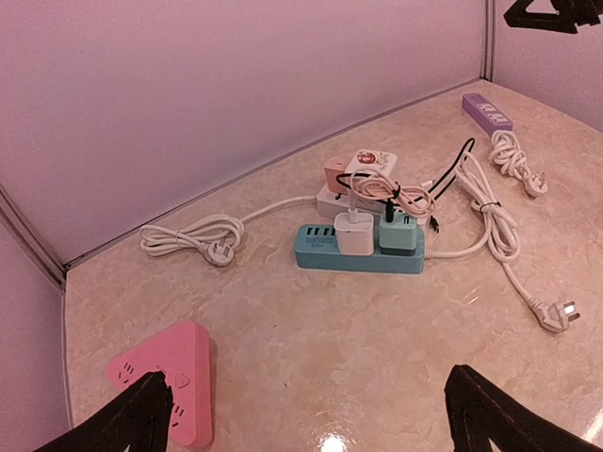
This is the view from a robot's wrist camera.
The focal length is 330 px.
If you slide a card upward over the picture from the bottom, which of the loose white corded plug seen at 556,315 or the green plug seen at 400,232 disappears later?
the green plug

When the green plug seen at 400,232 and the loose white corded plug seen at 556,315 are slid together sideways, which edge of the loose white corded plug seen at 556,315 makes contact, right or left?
left

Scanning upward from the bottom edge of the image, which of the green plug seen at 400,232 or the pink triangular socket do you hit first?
the pink triangular socket

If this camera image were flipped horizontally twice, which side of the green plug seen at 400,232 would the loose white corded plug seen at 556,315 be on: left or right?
right

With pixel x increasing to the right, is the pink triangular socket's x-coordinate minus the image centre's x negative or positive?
negative

